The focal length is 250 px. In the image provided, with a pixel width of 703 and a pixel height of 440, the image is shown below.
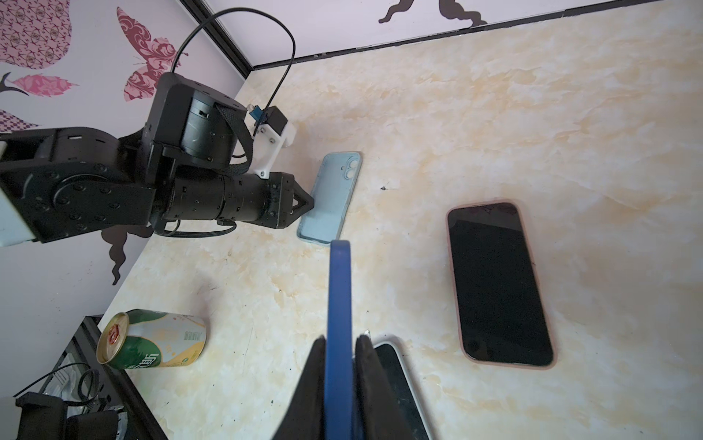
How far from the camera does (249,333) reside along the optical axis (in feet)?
1.17

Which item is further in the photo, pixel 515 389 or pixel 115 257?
pixel 115 257

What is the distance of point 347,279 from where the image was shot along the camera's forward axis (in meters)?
0.08

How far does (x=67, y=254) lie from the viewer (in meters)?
0.53

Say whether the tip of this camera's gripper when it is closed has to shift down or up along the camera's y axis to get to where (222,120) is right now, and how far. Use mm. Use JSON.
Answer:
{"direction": "up", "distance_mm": 124}

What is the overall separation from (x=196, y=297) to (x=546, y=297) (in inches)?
19.68

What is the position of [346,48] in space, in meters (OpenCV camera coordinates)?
(0.014, -0.351, 0.578)

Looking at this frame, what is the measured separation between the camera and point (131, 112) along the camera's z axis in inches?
22.79

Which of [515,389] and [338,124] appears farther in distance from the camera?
[338,124]

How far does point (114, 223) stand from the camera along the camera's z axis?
20.1cm

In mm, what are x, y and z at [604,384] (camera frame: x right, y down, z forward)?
(208, 130, 194)

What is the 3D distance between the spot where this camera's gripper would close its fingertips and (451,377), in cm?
20.5

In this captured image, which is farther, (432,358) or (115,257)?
(115,257)

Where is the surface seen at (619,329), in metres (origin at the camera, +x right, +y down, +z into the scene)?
(0.230, 0.093, 0.203)

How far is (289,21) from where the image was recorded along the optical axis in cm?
58.4

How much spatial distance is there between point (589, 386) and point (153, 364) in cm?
46.9

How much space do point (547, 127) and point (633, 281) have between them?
0.17 m

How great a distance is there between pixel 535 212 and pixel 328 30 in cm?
54.3

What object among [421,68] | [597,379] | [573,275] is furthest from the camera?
[421,68]

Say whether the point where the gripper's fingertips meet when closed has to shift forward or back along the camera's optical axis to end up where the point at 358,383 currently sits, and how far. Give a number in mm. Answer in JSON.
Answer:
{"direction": "back", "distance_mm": 20}

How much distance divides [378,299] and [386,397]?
24.2 cm

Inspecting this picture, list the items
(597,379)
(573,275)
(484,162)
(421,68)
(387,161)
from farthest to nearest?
(421,68)
(387,161)
(484,162)
(573,275)
(597,379)

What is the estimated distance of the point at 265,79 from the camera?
0.67m

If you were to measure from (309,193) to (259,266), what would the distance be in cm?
14.0

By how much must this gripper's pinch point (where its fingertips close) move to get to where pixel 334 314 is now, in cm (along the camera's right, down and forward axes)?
(-0.1, -2.1, -1.9)

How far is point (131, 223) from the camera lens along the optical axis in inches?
8.21

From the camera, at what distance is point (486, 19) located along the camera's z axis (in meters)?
0.42
